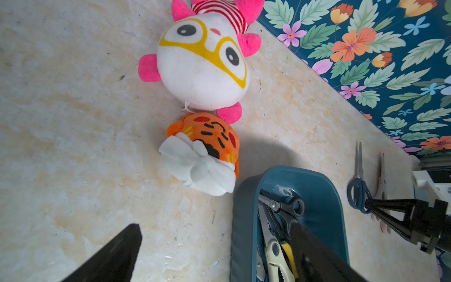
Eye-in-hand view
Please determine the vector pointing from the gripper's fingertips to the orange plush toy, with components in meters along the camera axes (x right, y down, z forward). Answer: (-0.019, -0.043, 0.065)
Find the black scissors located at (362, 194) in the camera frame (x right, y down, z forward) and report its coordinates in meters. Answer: (0.338, 0.115, 0.368)
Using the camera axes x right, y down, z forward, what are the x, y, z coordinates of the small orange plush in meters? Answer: (-0.016, -0.015, 0.182)
